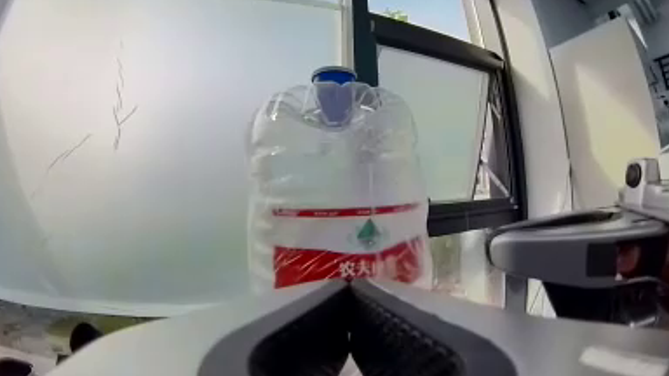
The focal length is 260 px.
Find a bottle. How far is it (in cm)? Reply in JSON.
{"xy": [338, 188], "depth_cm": 27.7}
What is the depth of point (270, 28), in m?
0.970
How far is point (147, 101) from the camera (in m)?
0.770
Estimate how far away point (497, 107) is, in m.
1.382
